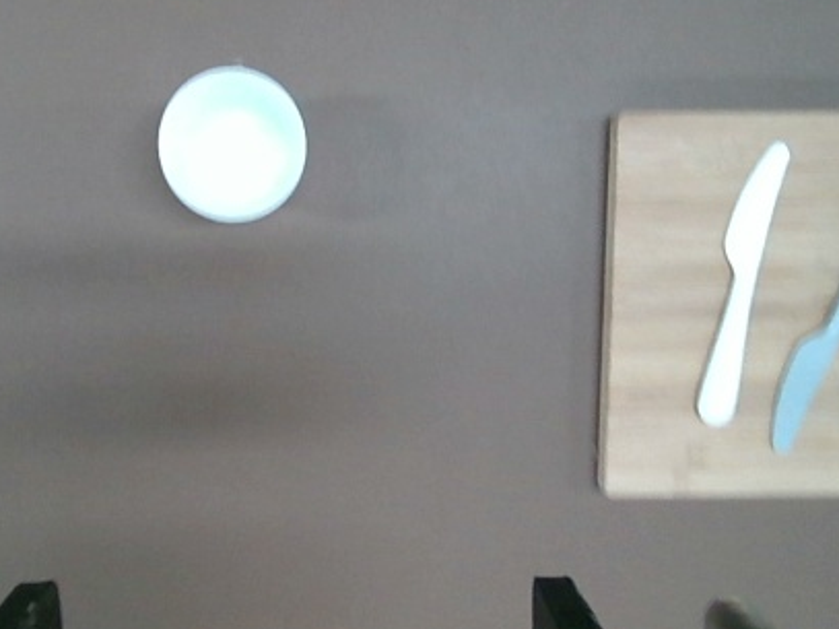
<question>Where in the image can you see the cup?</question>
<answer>x=231, y=145</answer>
